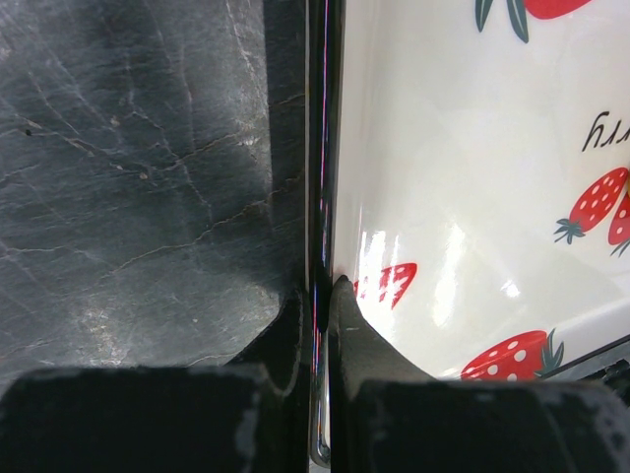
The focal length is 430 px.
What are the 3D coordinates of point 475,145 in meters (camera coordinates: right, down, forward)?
(0.056, -0.032, 0.146)

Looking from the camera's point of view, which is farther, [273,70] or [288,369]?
[273,70]

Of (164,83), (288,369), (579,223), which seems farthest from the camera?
(579,223)

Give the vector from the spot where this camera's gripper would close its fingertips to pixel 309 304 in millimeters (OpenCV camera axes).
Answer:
(-4, 0, -28)

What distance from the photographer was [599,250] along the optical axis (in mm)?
226

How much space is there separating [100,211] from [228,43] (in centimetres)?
5.2

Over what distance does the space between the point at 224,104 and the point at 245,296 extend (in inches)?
2.52

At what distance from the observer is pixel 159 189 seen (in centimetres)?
11.1

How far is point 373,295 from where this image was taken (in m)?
0.168

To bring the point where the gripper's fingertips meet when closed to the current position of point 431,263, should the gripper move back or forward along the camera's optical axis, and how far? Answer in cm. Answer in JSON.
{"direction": "forward", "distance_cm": 2.3}

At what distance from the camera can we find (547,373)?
0.292 meters

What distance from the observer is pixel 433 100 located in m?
0.129

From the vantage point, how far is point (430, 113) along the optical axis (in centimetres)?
13.1

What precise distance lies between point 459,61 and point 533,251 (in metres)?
0.113

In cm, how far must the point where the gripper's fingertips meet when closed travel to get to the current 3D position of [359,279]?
1.7

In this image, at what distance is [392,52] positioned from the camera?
0.376 ft

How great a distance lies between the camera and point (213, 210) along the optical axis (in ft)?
0.393

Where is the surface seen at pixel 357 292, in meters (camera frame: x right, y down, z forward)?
(0.016, 0.021, 0.163)

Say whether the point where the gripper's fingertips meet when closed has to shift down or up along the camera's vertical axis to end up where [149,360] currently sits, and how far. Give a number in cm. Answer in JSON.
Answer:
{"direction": "down", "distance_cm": 2.2}

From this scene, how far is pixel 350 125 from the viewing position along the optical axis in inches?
4.81

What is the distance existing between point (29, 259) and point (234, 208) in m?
0.052

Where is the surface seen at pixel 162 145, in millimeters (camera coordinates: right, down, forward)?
(-37, -22, 105)

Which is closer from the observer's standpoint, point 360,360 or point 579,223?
point 360,360

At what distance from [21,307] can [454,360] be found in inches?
7.63

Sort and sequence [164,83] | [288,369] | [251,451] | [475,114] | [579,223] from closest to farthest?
1. [251,451]
2. [288,369]
3. [164,83]
4. [475,114]
5. [579,223]

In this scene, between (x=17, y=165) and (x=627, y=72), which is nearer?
(x=17, y=165)

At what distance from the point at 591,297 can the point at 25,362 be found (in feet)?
0.931
